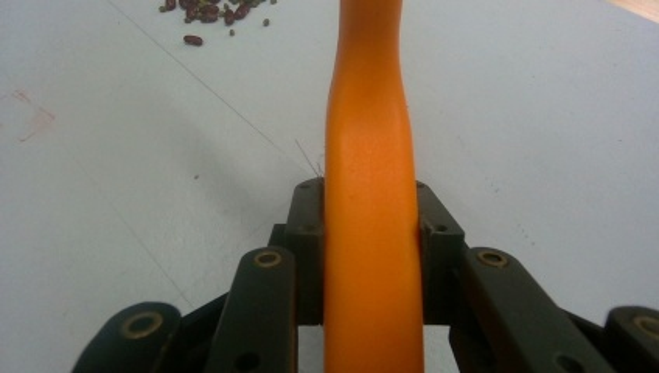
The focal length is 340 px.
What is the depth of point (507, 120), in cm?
22.4
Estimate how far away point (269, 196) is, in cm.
19.4
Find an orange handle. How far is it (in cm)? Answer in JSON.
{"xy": [373, 314], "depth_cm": 7.4}
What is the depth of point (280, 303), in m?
0.058
